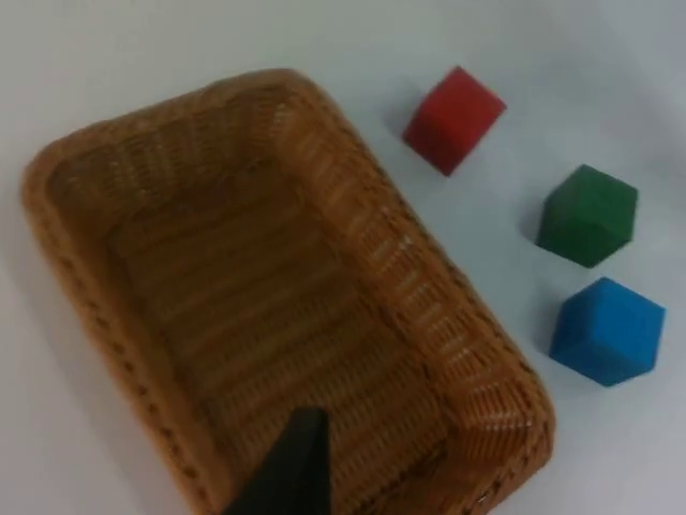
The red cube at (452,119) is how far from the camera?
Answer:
Its depth is about 18.9 inches.
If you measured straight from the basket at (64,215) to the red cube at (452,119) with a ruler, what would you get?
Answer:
Looks like 10.7 inches.
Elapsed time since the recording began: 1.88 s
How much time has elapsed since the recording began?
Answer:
1.88 s
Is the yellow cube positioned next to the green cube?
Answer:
No yellow cube is present; the cube next to the green one is blue.
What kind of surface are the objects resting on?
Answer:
The objects are resting on a plain, whitish surface.
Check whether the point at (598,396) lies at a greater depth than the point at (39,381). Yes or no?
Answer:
Yes.
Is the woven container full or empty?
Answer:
It appears empty.
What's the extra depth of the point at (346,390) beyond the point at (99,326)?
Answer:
Roughly 2.9 inches.
